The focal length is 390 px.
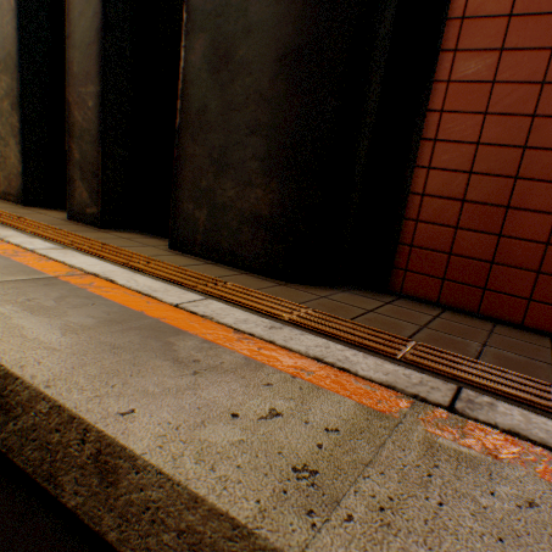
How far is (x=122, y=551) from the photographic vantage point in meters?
1.02

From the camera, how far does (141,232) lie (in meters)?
4.28

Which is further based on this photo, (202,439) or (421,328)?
(421,328)

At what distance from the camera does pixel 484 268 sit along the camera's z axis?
260 centimetres

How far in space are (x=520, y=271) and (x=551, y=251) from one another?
211mm

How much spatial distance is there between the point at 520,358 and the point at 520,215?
1.06 meters

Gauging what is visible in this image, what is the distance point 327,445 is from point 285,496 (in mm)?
232

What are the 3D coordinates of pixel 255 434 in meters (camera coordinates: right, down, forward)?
(-0.05, 0.44, 1.05)

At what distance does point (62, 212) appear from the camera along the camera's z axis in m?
4.85

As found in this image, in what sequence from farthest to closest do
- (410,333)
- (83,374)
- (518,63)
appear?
(518,63) → (410,333) → (83,374)

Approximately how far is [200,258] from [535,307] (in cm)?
253

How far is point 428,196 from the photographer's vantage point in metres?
2.79

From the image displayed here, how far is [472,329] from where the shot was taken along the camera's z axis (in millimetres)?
2317

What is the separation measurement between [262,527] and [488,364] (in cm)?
138

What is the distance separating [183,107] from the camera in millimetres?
3296

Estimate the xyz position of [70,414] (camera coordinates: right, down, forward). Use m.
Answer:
(-0.55, 0.38, 1.09)

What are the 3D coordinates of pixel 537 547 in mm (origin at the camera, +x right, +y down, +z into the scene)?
(566, 589, 744)

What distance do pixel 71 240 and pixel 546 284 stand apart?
344 cm

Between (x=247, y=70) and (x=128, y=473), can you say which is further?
(x=247, y=70)

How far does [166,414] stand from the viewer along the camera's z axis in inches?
43.3

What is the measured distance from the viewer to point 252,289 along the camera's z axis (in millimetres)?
2479

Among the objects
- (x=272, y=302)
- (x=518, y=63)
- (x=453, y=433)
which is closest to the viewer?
(x=453, y=433)

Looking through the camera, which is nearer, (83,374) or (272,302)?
(83,374)
